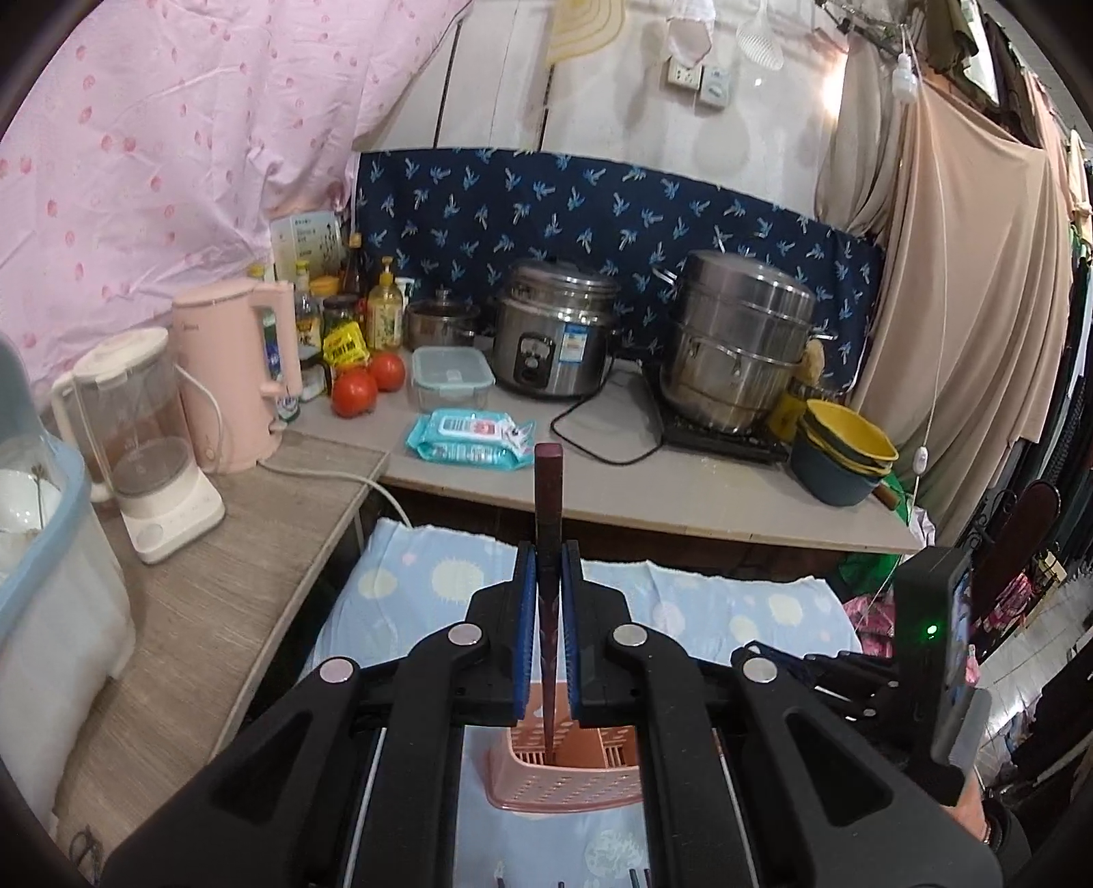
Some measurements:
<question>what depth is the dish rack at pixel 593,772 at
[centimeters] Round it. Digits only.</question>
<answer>19</answer>
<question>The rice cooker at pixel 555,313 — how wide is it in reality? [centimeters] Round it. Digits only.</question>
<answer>23</answer>
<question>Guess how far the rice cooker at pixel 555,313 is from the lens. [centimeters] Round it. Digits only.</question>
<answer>75</answer>
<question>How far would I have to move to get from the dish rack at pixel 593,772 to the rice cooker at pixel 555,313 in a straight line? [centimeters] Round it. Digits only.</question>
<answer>71</answer>
